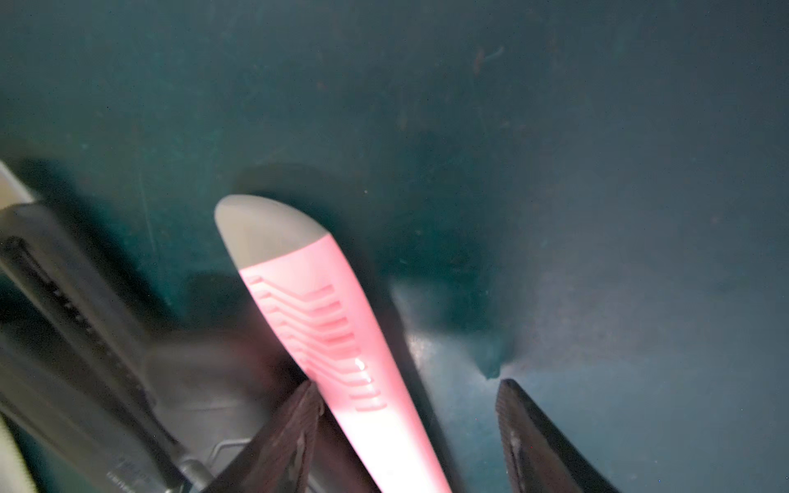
To point straight at the pink art knife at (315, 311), the robot's hand shifts in its camera picture up.
Relative to the end effector, the pink art knife falls on the left.
